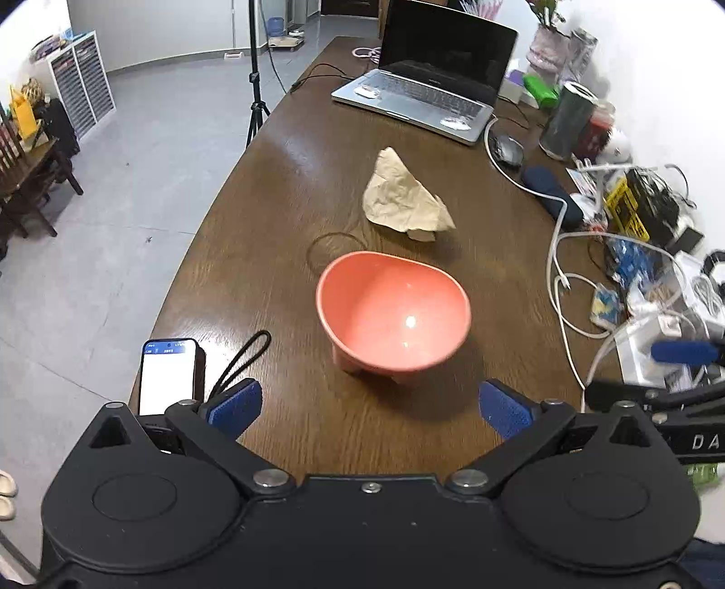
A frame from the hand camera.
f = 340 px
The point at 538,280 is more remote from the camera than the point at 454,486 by 15 inches.
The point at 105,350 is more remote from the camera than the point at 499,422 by 35 inches.
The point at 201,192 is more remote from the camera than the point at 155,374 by 45 inches.
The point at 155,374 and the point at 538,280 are 19 inches apart.
